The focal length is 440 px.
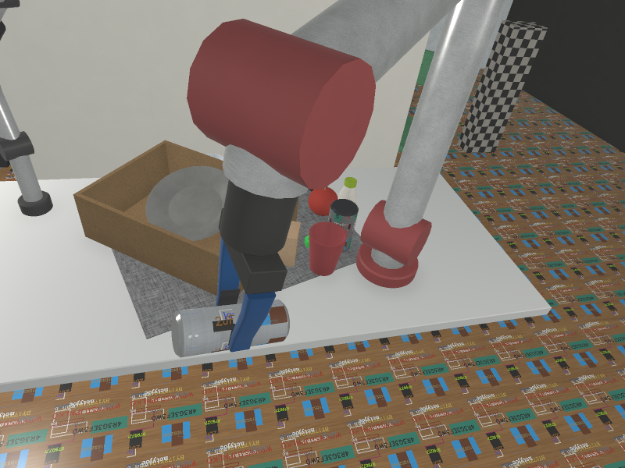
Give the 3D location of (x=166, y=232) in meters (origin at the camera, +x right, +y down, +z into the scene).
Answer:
(-0.295, -0.002, 0.882)

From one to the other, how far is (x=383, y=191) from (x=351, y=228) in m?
0.331

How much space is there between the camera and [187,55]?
1.317m

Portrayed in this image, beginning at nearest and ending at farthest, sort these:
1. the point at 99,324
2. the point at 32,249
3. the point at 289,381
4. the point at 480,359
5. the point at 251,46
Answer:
the point at 251,46 < the point at 99,324 < the point at 32,249 < the point at 289,381 < the point at 480,359

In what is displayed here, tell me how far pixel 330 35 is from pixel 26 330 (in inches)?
30.99

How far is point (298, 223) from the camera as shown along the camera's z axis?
39.60 inches

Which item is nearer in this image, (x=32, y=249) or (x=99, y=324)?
(x=99, y=324)

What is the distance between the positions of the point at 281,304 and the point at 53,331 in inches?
20.96

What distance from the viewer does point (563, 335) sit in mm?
2051

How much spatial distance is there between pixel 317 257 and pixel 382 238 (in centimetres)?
14.7

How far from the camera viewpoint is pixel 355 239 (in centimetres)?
112.0

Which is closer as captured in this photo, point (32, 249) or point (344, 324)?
point (344, 324)

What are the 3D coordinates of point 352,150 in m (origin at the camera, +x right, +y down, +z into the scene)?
(0.036, -0.076, 0.396)

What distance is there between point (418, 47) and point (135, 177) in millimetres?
1013

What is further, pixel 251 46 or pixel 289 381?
pixel 289 381

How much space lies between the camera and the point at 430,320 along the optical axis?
0.945 meters

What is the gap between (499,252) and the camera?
115.2 cm

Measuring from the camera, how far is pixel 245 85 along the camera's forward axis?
331 mm

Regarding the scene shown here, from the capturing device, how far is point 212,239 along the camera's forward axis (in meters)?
1.058

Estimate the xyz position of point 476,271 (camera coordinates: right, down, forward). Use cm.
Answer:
(40.8, 9.2, 108.5)

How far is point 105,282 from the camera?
36.36 inches

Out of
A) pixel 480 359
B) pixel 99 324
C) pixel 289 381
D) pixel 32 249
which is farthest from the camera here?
pixel 480 359

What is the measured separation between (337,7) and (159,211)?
727mm
